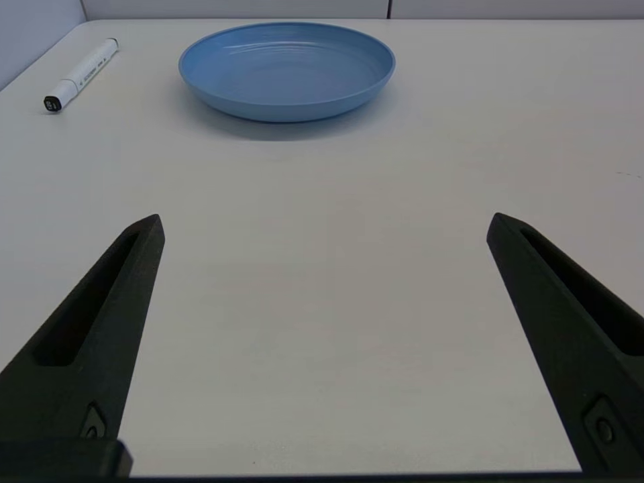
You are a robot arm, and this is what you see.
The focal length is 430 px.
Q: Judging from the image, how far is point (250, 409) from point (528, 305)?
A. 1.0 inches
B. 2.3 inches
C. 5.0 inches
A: C
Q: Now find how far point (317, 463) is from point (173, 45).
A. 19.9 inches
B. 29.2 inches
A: A
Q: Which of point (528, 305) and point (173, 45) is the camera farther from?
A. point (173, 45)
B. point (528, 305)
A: A
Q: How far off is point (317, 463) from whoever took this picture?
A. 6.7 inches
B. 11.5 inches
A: A
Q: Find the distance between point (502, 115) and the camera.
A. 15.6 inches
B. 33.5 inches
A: A
